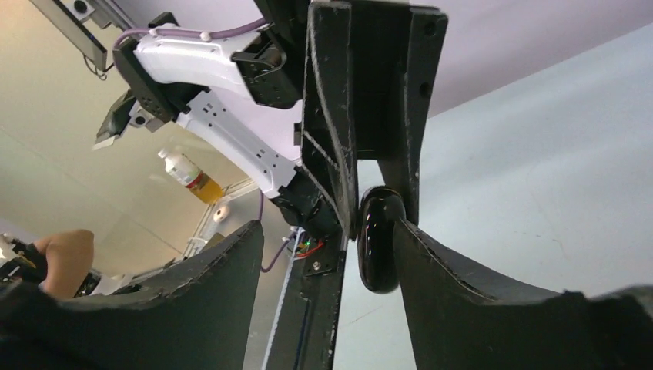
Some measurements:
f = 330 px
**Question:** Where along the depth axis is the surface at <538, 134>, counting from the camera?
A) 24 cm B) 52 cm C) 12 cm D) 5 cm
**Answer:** B) 52 cm

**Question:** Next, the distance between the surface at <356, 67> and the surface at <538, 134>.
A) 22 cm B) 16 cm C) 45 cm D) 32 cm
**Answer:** C) 45 cm

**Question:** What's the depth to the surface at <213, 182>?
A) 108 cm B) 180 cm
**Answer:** A) 108 cm

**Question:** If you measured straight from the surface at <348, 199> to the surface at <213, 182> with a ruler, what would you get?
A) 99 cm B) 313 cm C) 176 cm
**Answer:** A) 99 cm

